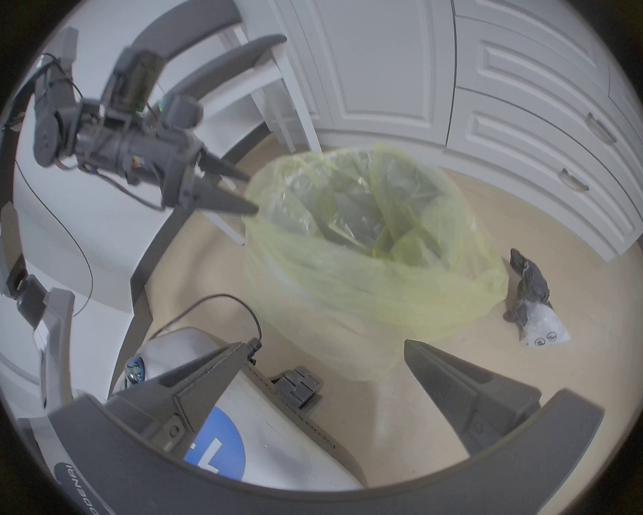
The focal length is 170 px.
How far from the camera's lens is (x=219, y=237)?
0.618 m

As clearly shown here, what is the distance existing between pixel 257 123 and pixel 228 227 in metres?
0.839

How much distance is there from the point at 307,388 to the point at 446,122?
678 millimetres

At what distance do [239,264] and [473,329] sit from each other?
63.7cm

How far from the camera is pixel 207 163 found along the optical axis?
0.185 m

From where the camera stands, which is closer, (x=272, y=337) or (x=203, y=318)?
(x=272, y=337)

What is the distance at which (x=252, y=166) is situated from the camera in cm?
81.1

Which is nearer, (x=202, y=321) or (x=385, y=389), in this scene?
(x=385, y=389)

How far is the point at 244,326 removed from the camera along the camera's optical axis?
42.0cm

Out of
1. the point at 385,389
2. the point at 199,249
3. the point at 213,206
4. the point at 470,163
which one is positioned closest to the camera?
the point at 213,206

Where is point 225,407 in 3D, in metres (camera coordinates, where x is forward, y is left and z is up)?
(0.117, 0.090, -0.140)

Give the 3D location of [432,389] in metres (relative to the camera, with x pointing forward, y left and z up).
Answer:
(0.060, -0.052, -0.061)

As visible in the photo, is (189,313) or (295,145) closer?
(189,313)

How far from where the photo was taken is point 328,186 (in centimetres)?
26.5

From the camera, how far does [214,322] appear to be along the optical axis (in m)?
0.453

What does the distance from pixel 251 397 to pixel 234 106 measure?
1196 millimetres

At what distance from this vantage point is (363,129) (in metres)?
0.513

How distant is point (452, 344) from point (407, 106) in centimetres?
60.3

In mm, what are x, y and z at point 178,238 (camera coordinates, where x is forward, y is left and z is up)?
(744, 744, 102)

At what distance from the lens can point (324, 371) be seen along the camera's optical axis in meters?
0.324

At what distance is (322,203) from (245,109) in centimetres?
100.7

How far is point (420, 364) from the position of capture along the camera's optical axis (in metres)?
0.073

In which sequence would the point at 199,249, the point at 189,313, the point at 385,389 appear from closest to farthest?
the point at 385,389
the point at 189,313
the point at 199,249
